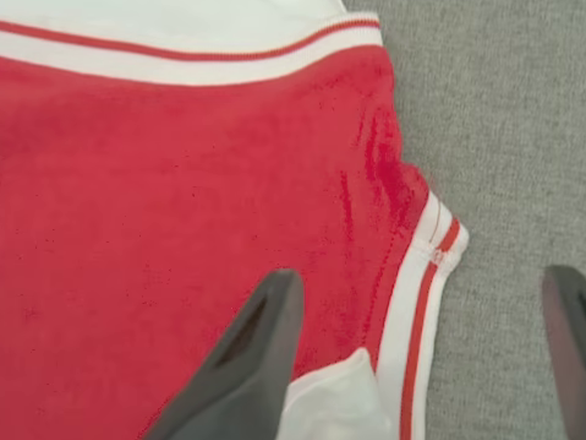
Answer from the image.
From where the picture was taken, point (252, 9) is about 227 millimetres away.
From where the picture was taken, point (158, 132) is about 219 millimetres away.
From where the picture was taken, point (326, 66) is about 212 millimetres away.
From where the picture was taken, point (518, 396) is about 175 millimetres away.
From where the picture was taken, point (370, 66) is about 208 millimetres away.
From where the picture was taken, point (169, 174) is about 215 millimetres away.
